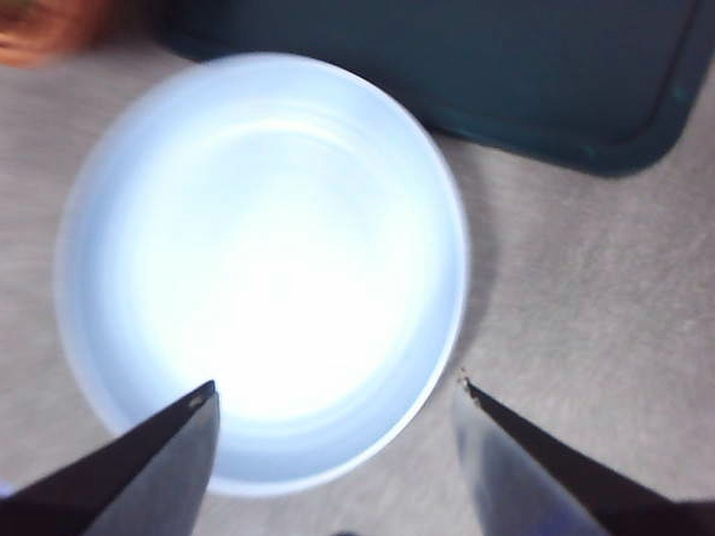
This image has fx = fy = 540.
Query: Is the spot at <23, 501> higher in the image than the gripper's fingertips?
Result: No.
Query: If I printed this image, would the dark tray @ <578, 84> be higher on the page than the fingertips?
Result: Yes.
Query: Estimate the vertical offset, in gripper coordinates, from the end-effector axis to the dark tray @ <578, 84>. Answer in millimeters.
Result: Move 69 millimeters up.
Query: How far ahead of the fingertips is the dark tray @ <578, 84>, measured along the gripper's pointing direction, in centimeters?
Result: 15.0 centimeters.
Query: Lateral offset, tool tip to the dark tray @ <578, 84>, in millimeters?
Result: Just about 104 millimeters right.
